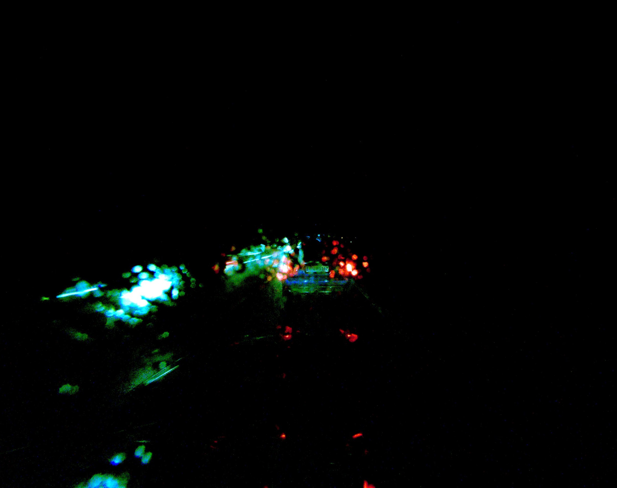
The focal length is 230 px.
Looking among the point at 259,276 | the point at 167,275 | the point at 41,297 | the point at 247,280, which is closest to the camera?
the point at 167,275

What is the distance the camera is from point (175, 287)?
5304mm

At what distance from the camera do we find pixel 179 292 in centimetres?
526

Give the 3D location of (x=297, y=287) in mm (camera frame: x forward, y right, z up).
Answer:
(5363, -360, -1026)

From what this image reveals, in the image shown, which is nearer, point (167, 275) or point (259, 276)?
point (167, 275)

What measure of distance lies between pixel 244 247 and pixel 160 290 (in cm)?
4528

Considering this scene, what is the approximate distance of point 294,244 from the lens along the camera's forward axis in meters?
5.53

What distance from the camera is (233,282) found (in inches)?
325

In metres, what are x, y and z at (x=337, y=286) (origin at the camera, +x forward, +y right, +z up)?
(5.39, 0.57, -1.00)

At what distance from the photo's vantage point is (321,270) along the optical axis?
5.44 meters

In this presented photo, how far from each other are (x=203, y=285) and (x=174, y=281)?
778 millimetres

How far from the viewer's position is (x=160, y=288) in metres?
5.07

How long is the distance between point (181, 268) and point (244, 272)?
501 cm

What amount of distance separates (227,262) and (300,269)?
3.54 metres

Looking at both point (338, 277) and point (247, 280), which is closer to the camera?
point (338, 277)

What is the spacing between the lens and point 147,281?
16.6ft

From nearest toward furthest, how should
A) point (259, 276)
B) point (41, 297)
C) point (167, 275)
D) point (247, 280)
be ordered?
point (167, 275) → point (41, 297) → point (247, 280) → point (259, 276)

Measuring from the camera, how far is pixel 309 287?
533cm

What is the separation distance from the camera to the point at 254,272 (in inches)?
478

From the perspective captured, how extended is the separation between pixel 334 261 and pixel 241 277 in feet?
19.2

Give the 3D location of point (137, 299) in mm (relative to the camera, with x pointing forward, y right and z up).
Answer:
(4973, -3767, -1209)

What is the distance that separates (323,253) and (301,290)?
0.99 metres
